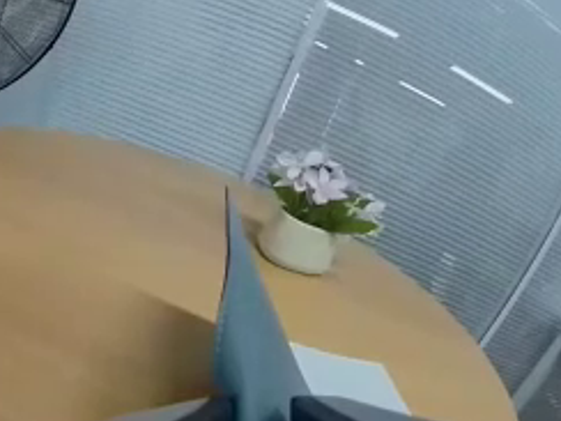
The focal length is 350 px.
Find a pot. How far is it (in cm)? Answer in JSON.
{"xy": [306, 238], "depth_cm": 52.4}
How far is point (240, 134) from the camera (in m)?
1.069
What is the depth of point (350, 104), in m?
1.025
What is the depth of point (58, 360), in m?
0.207
